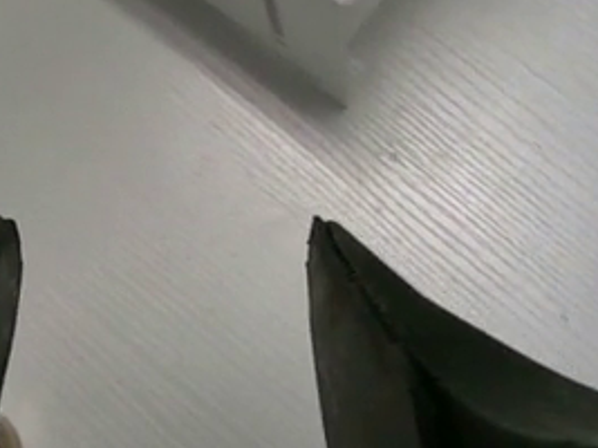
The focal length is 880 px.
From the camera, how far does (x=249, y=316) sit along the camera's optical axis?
36.8 centimetres

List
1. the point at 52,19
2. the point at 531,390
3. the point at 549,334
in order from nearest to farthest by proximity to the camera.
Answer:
1. the point at 531,390
2. the point at 549,334
3. the point at 52,19

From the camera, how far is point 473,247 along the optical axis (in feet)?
1.197

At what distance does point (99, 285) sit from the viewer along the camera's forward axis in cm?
37.4

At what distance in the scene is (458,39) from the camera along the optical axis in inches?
14.69

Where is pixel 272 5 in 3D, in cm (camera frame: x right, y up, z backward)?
(-0.9, 7.5, -29.7)

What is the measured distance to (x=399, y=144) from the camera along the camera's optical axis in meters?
0.370

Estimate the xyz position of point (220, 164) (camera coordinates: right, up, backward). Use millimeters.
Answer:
(-34, 26, -375)

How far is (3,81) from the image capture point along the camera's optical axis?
15.16 inches

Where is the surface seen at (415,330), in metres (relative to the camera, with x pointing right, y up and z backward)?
(0.013, -0.012, -0.101)

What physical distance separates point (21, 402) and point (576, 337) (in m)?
0.228

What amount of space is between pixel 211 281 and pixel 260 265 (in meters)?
0.022

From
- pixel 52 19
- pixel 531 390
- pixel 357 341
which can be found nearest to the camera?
pixel 531 390

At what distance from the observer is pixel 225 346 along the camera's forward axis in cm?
36.8

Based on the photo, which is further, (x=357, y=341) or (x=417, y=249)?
(x=417, y=249)

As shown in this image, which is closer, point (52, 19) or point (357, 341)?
point (357, 341)

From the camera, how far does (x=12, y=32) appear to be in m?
0.387

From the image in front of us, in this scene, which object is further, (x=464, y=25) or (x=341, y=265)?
(x=464, y=25)

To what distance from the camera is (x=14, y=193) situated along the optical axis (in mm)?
380

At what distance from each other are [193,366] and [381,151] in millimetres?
119

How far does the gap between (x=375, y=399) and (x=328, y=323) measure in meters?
0.034

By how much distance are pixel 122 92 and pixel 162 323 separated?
0.102 meters

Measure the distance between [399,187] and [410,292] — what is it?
257 millimetres
